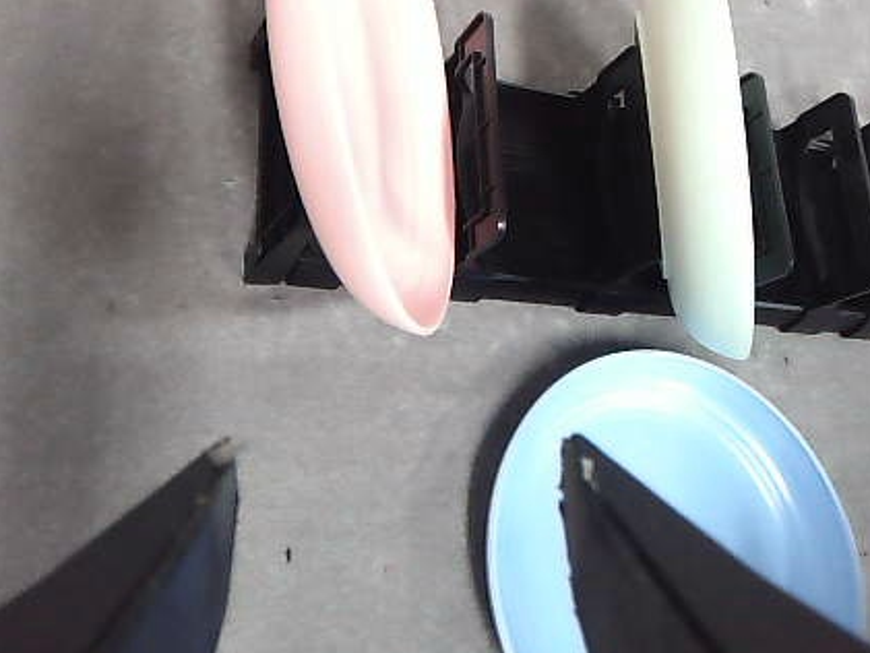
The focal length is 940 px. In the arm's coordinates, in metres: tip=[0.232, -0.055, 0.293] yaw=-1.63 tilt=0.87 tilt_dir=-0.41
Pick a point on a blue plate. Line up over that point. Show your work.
Blue plate: pixel (697, 492)
Going straight down, the gripper lands at: (127, 613)
Offset right in the picture ≈ 0.261 m
Offset up in the picture ≈ 0.060 m
Picture right, in the arm's axes = (cos(yaw), sin(yaw)) = (cos(-1.63), sin(-1.63)) = (-0.059, -0.998)
Picture up, in the arm's axes = (-sin(yaw), cos(yaw)) = (0.998, -0.059)
Move = offset right × picture right + offset up × picture up = 0.261 × (-0.059, -0.998) + 0.060 × (0.998, -0.059) = (0.044, -0.264) m
Target = tip + move = (0.232, -0.055) + (0.044, -0.264) = (0.276, -0.319) m
Length of the move = √(0.044² + (-0.264)²) = 0.268 m
Lined up before moving (within 0.02 m)? 0.268 ≥ 0.02, so no
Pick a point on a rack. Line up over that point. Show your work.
Rack: pixel (552, 189)
Going straight down, the gripper lands at: (127, 613)
Offset right in the picture ≈ 0.180 m
Offset up in the picture ≈ 0.201 m
Picture right, in the arm's axes = (cos(yaw), sin(yaw)) = (cos(-1.63), sin(-1.63)) = (-0.059, -0.998)
Picture up, in the arm's axes = (-sin(yaw), cos(yaw)) = (0.998, -0.059)
Move = offset right × picture right + offset up × picture up = 0.180 × (-0.059, -0.998) + 0.201 × (0.998, -0.059) = (0.190, -0.191) m
Target = tip + move = (0.232, -0.055) + (0.190, -0.191) = (0.422, -0.246) m
Length of the move = √(0.190² + (-0.191)²) = 0.269 m
Lined up before moving (within 0.02 m)? 0.269 ≥ 0.02, so no
